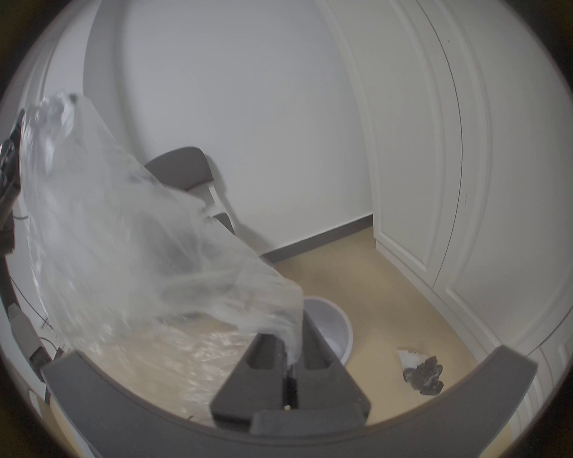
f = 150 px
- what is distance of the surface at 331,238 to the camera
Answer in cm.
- 96.2cm
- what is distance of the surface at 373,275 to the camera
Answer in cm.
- 65.6cm
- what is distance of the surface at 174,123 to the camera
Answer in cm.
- 55.1cm
